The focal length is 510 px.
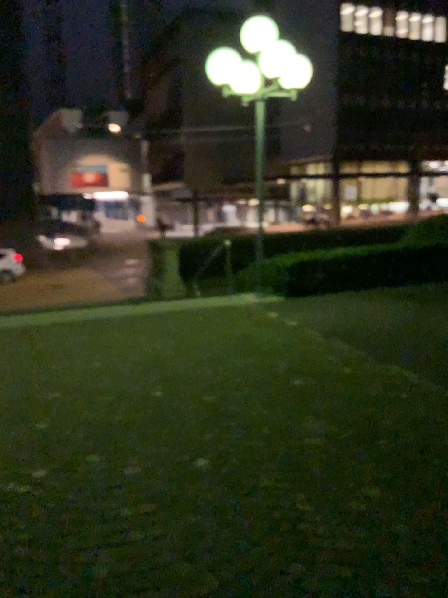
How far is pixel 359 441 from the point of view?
326 centimetres

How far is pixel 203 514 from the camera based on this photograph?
2.55 meters

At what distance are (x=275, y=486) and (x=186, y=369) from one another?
2183 millimetres

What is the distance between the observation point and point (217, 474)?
2.92 meters

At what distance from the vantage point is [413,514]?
2.50 metres

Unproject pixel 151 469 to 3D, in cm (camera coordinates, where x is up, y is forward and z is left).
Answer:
(-105, 300, 42)

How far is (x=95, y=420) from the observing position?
370 cm

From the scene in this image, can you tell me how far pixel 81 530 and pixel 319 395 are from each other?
2.20 meters

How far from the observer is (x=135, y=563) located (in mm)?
2211

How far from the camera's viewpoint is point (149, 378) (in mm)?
4602

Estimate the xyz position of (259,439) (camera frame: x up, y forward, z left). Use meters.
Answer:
(-0.96, 3.33, -0.24)

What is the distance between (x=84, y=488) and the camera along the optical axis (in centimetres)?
281

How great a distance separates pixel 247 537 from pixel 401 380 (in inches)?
96.8

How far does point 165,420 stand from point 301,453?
106cm

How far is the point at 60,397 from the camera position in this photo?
4172 mm

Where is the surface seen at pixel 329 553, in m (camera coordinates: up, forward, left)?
(-1.15, 2.24, -0.47)

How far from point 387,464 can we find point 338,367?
5.89 ft
